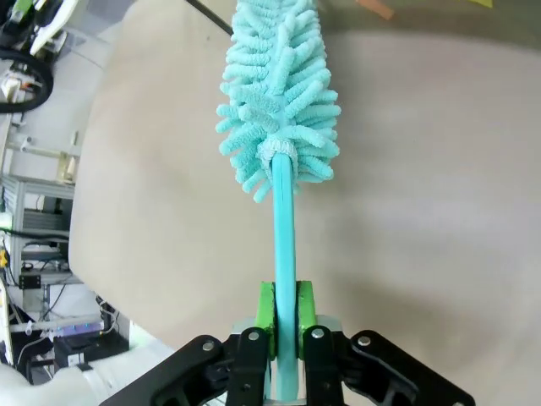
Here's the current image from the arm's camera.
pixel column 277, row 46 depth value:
157 millimeters
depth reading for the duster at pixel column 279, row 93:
151 millimeters
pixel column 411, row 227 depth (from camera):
241 millimeters
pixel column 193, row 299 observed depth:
389 millimeters
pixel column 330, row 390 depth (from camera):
73 millimeters
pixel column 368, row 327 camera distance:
254 millimeters
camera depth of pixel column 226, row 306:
355 millimeters
